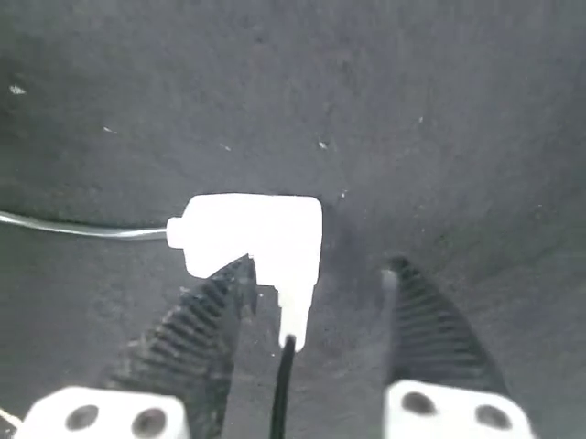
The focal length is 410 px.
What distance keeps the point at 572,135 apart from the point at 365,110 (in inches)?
2.94

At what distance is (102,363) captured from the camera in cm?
20.3

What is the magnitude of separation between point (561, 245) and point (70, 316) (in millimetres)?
214

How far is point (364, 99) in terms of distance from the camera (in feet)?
0.476

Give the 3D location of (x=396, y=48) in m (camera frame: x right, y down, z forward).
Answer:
(0.036, -0.054, 0.138)

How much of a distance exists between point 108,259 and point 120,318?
32mm

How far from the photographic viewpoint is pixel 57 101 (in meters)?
0.149

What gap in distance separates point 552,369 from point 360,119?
0.156 m

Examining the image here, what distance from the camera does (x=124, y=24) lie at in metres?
0.137

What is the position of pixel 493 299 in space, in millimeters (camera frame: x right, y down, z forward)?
(89, 38, 181)

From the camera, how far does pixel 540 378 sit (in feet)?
0.658

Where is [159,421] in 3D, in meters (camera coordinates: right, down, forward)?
(-0.023, 0.037, 0.073)

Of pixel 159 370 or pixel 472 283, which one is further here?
pixel 472 283

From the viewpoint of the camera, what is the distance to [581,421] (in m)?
0.213

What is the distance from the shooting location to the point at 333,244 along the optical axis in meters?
0.171

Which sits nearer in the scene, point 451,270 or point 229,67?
point 229,67

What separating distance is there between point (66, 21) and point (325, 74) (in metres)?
0.087

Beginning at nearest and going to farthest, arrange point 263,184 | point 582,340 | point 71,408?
point 71,408
point 263,184
point 582,340

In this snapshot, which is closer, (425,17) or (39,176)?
(425,17)

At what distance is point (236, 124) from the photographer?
0.494 feet

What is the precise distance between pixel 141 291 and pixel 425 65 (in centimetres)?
14.5

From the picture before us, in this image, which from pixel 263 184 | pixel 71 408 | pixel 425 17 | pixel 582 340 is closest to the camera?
pixel 71 408

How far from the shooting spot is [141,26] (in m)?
0.137
